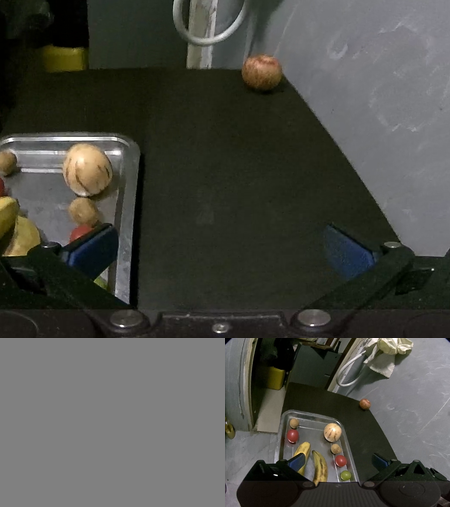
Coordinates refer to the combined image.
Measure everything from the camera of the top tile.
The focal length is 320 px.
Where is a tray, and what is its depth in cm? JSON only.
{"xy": [127, 196], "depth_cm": 31.0}
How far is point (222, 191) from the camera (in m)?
0.352
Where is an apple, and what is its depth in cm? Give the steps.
Position in the image: (262, 72)
Edges: (241, 73), (283, 73)
Size in the image = 283 − 241 = 42 px
Real size ≈ 7.1 cm
Distance = focal length × real size / size in the image = 320 × 7.1 / 42 = 54.1 cm
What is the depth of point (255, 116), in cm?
48.5
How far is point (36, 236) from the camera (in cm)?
24.9
